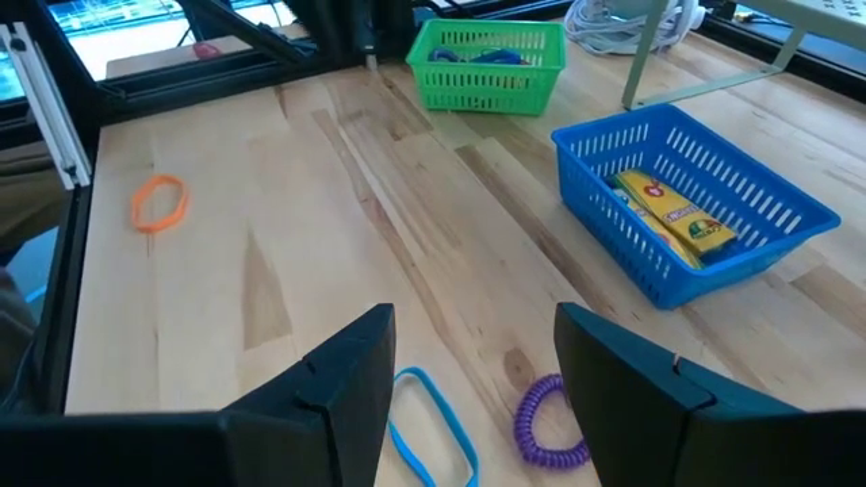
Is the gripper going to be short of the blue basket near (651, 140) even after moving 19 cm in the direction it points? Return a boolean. True
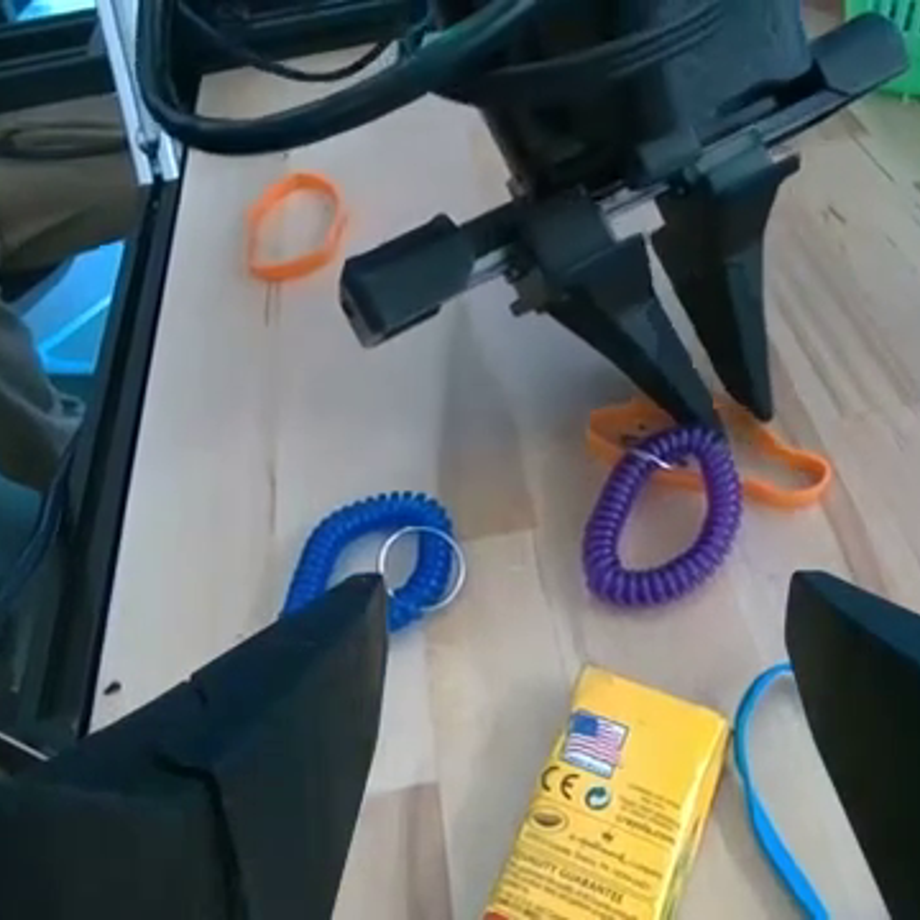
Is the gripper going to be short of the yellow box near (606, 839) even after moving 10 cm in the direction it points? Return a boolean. False
